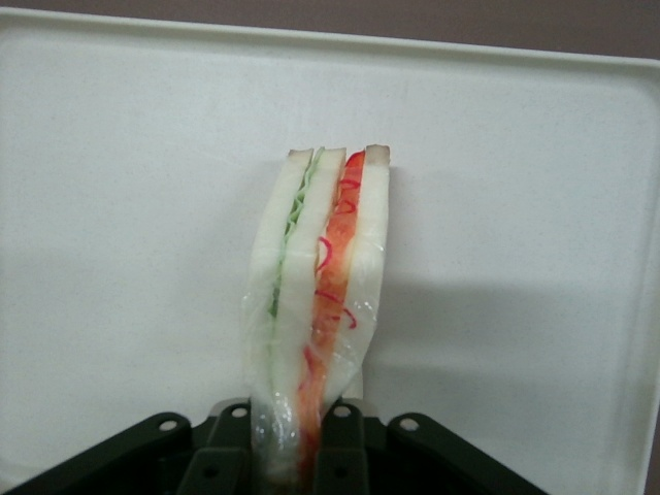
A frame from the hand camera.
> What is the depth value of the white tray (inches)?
8.2 inches
